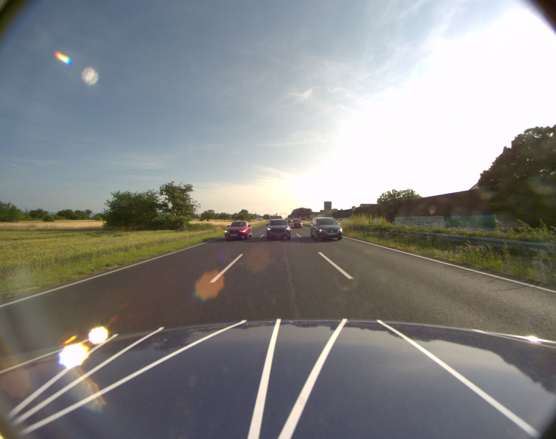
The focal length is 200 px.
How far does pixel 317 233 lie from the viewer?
15277 millimetres

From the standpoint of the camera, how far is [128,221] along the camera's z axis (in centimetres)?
3576

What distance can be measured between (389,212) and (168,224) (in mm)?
49205

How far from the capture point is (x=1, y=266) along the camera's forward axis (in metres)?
7.40

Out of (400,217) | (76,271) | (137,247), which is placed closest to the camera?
(76,271)

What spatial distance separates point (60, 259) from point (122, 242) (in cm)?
640

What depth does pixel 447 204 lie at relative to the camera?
34221 mm

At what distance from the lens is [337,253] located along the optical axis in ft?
30.8

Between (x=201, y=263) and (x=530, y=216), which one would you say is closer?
(x=201, y=263)

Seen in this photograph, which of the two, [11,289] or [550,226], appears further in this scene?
[550,226]

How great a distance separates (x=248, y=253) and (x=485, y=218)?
112 feet

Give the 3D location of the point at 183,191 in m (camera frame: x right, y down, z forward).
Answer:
(-17.93, -5.65, 36.72)

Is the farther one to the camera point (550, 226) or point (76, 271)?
point (550, 226)

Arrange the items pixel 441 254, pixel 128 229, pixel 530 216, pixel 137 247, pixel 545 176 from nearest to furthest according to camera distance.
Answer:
1. pixel 441 254
2. pixel 137 247
3. pixel 545 176
4. pixel 530 216
5. pixel 128 229

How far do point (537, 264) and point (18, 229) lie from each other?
56.5m

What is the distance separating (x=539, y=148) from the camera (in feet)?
65.0

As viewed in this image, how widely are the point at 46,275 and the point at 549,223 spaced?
1641 inches

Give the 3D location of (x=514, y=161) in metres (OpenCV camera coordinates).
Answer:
(24.92, -6.32, 20.65)

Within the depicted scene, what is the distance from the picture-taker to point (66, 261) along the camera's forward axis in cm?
897

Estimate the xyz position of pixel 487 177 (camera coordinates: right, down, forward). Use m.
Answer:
(24.29, -5.19, 22.73)

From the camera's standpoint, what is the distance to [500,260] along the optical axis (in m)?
6.35

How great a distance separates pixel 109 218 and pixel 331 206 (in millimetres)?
39546

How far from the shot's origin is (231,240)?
53.0 feet
